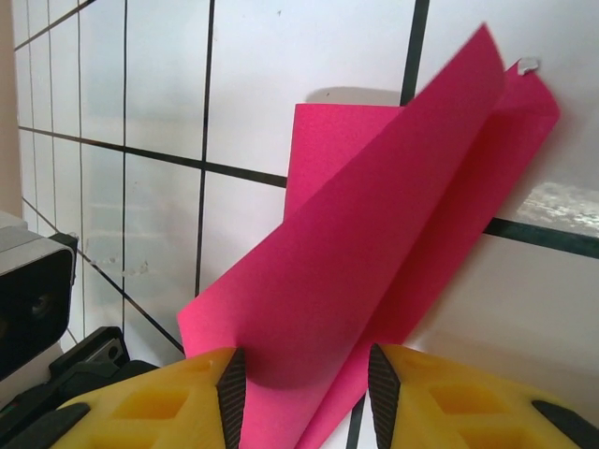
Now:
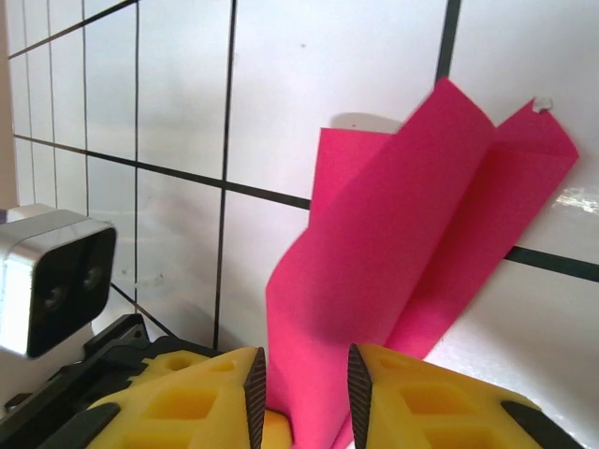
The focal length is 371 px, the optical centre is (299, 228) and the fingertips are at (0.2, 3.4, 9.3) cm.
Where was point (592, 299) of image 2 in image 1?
[579, 275]
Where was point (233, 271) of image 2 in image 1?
[212, 257]
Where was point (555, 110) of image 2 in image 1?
[541, 70]
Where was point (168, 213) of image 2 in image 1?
[153, 198]
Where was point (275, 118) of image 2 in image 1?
[251, 94]
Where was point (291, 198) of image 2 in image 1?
[267, 176]
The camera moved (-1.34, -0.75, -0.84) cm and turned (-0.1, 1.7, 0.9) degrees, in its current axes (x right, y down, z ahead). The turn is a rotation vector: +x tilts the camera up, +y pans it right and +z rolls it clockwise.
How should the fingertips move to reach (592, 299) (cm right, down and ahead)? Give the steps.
Match in image 1: (579, 275)
Lens distortion: small
Corrected for the turn = (579, 275) rotated by (0.1, -1.7, -0.9) degrees = (563, 269)
Disparity in y = 269 - 299 = -30 px
Pixels from centre = 269 - 228 = 41 px
Depth = (focal length · move down - pixels from centre · move ahead) / disparity = (371 · (-0.75) - 41 · (-0.84)) / (-30) = (-278.25 - (-34.44)) / (-30) = -243.81 / (-30) = 8.1 cm
Right of the camera = (x - centre x) · depth / focal length = (592 - 299) · 8.1 / 371 = 6.4 cm
Down from the camera = (y - centre y) · depth / focal length = (299 - 228) · 8.1 / 371 = 1.6 cm
From the fingertips = (right, down, depth) - fingertips = (6.4, 1.6, 8.1) - (0.2, 3.4, 9.3) = (6.2, -1.8, -1.2) cm
Would closing now pinch that exact spot? no
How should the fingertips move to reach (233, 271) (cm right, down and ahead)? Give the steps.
Match in image 1: (212, 257)
Lens distortion: small
Corrected for the turn = (212, 257) rotated by (0.1, -1.7, -0.9) degrees = (201, 258)
Disparity in x = 201 - 233 = -32 px
Pixels from centre = 201 - 299 = -98 px
Depth = (focal length · move right - pixels from centre · move ahead) / disparity = (371 · (-1.34) - (-98) · (-0.84)) / (-32) = (-497.14 - 82.32) / (-32) = -579.46 / (-32) = 18.1 cm
Right of the camera = (x - centre x) · depth / focal length = (233 - 299) · 18.1 / 371 = -3.2 cm
Down from the camera = (y - centre y) · depth / focal length = (271 - 228) · 18.1 / 371 = 2.1 cm
From the fingertips = (right, down, depth) - fingertips = (-3.2, 2.1, 18.1) - (0.2, 3.4, 9.3) = (-3.4, -1.3, 8.8) cm
Would closing now pinch that exact spot? no
